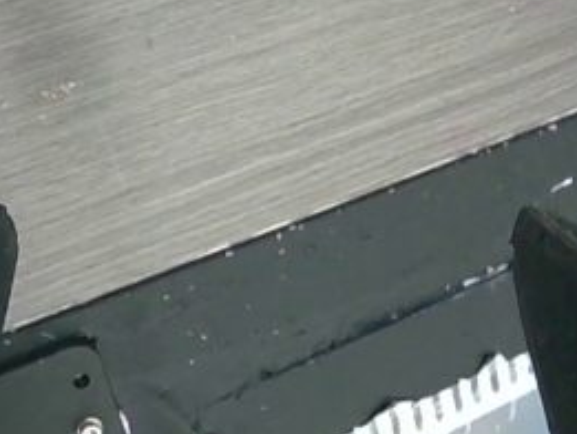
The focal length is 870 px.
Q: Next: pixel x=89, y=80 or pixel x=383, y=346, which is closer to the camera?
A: Pixel x=89, y=80
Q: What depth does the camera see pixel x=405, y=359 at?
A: Approximately 40.9 centimetres
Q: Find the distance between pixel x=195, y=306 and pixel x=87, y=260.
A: Approximately 5.0 centimetres
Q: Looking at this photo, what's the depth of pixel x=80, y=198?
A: Approximately 33.5 centimetres
